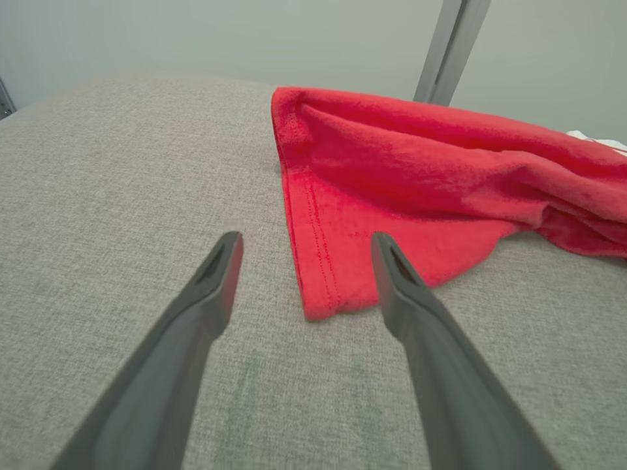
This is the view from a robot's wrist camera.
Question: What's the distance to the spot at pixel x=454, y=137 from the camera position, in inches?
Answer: 8.6 in

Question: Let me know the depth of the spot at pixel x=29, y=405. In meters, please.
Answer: 0.125 m

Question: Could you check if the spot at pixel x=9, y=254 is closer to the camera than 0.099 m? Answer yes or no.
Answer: No

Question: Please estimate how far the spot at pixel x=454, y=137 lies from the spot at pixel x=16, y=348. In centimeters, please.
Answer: 27.6 cm

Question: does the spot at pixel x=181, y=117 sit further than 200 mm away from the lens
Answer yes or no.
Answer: Yes

